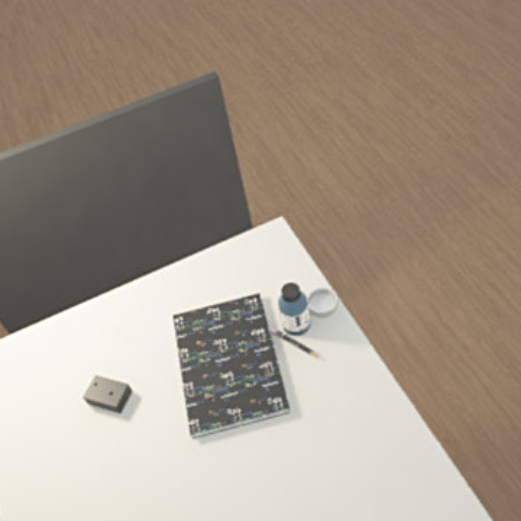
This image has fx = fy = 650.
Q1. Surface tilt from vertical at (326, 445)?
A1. 90 deg

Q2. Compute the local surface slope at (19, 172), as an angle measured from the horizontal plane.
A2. 90 deg

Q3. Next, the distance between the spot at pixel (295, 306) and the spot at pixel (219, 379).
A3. 0.166 m

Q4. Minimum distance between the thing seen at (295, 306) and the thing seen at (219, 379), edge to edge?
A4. 0.022 m

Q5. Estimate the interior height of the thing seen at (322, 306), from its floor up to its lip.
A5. 0.014 m

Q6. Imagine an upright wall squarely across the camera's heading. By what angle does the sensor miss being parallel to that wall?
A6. 50 deg

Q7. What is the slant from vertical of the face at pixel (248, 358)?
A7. 90 deg

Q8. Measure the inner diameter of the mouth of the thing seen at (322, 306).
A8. 0.046 m

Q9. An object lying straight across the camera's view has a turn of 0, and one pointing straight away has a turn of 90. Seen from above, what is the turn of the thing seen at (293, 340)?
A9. 38 deg

